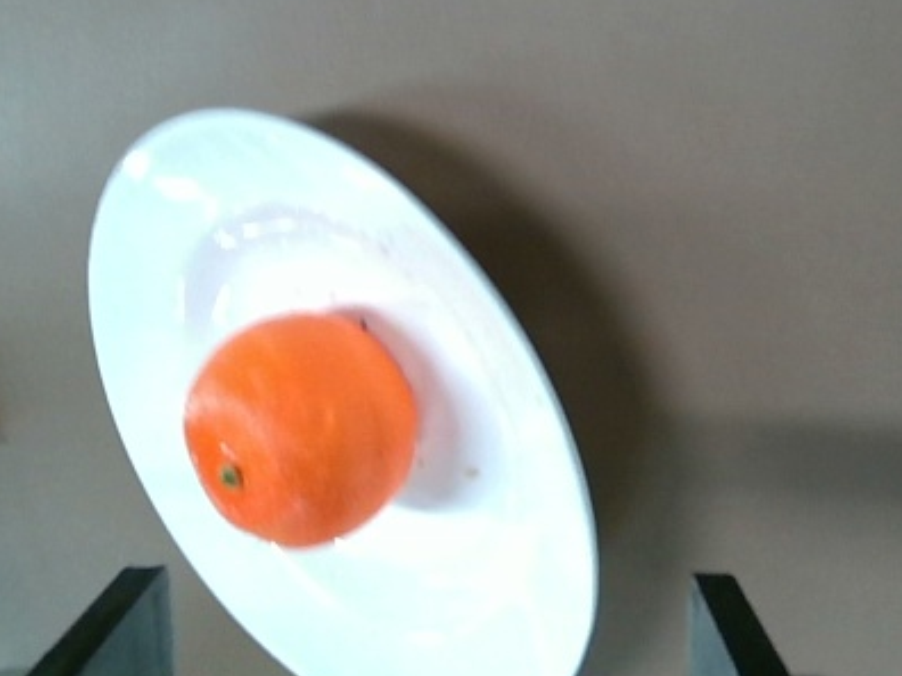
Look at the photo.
Q: Tell me if the tool tip is pointed at the plate at (440, 620) with no more than 4 cm of miss.
Options: No | Yes
A: No
Q: What forward distance along the gripper's pointing direction separates the fingertips from the plate at (440, 620)?
Options: 12.4 cm | 19.0 cm
A: 12.4 cm
Q: how far left or right do the fingers have to go to be in line with the orange at (299, 410)
Options: left by 4.3 cm | right by 4.3 cm
A: left by 4.3 cm
Q: To center the gripper's aim on the orange at (299, 410), which vertical direction in the camera picture?
Options: down | up
A: up
